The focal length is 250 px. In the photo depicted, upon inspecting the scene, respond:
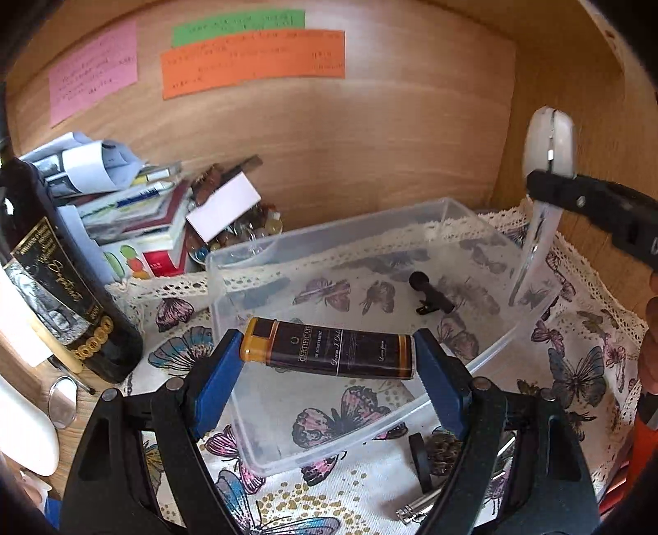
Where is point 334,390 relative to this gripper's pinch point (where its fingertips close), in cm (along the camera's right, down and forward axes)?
(0.4, 5.8, 4.2)

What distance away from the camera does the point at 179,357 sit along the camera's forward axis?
179 millimetres

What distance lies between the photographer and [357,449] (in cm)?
13.8

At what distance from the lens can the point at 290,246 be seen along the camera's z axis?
22.3 cm

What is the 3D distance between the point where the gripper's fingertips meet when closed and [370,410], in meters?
0.081

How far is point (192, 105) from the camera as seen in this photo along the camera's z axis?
20.5 centimetres

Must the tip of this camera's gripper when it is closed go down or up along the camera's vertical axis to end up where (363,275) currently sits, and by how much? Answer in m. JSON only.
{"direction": "up", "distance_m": 0.025}

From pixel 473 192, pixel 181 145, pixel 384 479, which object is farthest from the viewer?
pixel 473 192

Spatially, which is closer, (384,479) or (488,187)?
(384,479)

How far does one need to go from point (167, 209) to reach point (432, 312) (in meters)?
0.261

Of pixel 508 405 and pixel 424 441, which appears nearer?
pixel 508 405

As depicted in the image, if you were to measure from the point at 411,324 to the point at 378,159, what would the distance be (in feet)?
0.725

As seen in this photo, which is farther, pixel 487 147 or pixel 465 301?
pixel 487 147

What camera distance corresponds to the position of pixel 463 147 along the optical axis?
1.096ft

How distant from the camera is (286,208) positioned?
32.3 centimetres

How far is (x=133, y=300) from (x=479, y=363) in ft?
0.932

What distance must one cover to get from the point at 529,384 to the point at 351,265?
0.748ft

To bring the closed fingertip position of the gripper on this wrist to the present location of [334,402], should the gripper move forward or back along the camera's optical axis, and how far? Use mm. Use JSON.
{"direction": "forward", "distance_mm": 34}

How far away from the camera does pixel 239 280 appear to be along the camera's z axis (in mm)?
227

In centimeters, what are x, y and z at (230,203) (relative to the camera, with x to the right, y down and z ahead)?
(-9.4, -6.0, 22.3)

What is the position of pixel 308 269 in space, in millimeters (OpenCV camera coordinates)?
(-22, 4, 269)

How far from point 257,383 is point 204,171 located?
0.238 meters

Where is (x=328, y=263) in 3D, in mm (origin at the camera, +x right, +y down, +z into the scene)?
(0, -3, 277)

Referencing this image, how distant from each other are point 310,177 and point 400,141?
135mm

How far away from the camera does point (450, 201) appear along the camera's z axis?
0.827 feet

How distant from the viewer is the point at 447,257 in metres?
0.288

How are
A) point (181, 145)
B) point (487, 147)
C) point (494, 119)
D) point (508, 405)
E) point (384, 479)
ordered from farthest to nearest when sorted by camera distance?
point (487, 147) → point (494, 119) → point (181, 145) → point (384, 479) → point (508, 405)
